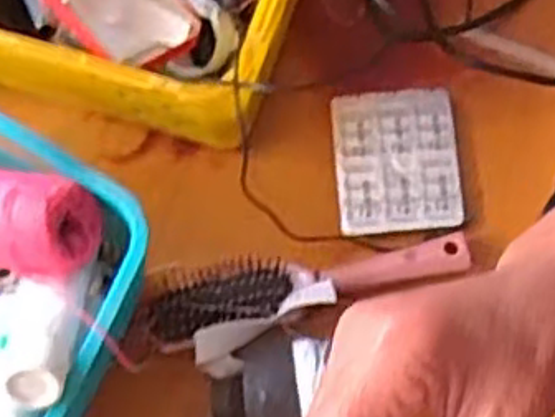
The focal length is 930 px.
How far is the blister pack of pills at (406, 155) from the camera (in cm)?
65.6
